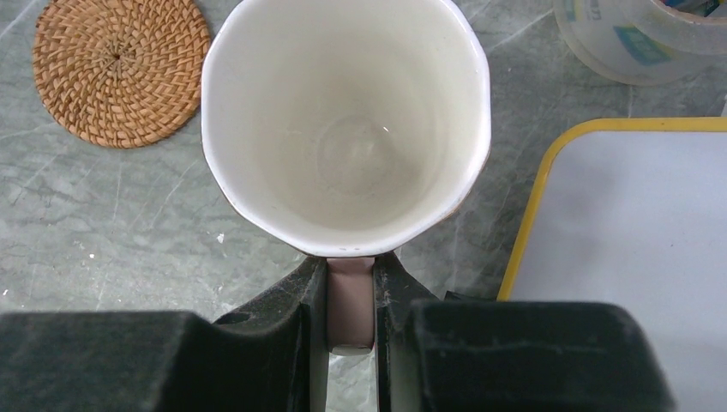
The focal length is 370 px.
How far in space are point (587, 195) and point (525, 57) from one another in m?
0.097

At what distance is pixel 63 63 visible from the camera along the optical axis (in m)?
0.218

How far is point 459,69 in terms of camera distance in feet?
0.350

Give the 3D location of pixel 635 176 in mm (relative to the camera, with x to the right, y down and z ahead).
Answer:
(116, -12, 161)

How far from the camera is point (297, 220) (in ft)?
0.379

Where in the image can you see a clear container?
(634, 43)

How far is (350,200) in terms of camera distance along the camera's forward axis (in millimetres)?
163

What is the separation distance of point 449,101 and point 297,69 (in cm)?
5.2

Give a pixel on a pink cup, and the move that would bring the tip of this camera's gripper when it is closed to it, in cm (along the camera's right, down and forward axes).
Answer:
[343, 120], offset (-0.6, -5.5, 1.2)

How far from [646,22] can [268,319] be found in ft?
0.717

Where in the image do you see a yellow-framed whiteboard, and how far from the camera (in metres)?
(634, 223), 0.156 metres

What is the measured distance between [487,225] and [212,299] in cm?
17.0

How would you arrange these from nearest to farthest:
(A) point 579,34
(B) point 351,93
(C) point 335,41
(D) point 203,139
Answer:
1. (D) point 203,139
2. (C) point 335,41
3. (B) point 351,93
4. (A) point 579,34

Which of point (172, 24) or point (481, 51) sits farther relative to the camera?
point (172, 24)

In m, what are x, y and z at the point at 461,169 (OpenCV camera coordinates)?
(0.025, -0.010, 0.103)

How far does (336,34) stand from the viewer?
12.0cm

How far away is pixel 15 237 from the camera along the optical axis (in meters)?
0.222

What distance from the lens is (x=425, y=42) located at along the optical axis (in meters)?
0.112

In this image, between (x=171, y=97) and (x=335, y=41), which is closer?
(x=335, y=41)

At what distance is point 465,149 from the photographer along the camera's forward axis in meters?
0.106
